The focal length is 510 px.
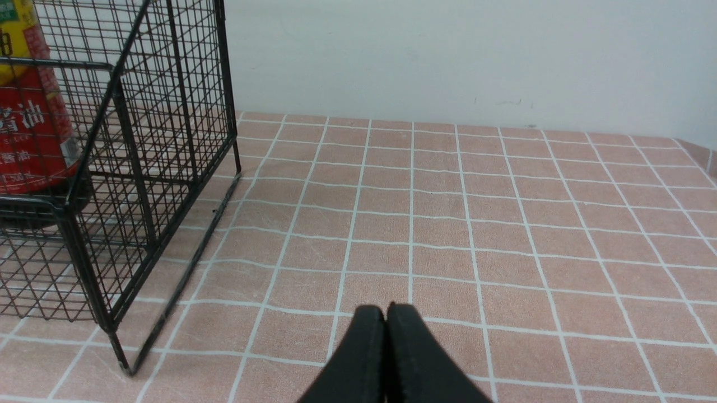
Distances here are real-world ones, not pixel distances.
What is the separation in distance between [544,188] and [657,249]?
10.8cm

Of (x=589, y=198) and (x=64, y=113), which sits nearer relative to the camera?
(x=64, y=113)

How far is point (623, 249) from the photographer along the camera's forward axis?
0.406 metres

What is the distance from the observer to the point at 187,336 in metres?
0.312

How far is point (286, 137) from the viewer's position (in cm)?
53.5

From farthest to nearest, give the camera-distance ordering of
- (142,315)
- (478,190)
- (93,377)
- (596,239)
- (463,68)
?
(463,68) > (478,190) > (596,239) > (142,315) > (93,377)

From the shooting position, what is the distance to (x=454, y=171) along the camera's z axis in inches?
19.45

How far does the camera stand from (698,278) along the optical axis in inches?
15.04

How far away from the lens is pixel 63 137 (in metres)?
0.310

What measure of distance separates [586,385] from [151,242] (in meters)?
0.276

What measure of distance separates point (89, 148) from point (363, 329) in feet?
0.583

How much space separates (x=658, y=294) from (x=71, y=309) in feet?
1.287

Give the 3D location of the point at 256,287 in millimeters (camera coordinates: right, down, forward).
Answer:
(-77, 53, 350)

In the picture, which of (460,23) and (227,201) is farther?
(460,23)

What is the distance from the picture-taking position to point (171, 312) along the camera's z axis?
32.7 centimetres

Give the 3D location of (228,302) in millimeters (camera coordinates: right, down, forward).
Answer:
(-93, 61, 337)

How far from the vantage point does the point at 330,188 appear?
1.507 ft

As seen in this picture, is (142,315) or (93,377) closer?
(93,377)

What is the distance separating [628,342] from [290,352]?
0.213m

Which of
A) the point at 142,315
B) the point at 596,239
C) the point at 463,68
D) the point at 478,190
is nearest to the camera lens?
the point at 142,315

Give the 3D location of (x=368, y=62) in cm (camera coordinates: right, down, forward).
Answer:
(0.0, -16.2, 55.4)

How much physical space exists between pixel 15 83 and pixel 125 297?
132 mm

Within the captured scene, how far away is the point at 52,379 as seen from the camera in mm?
283
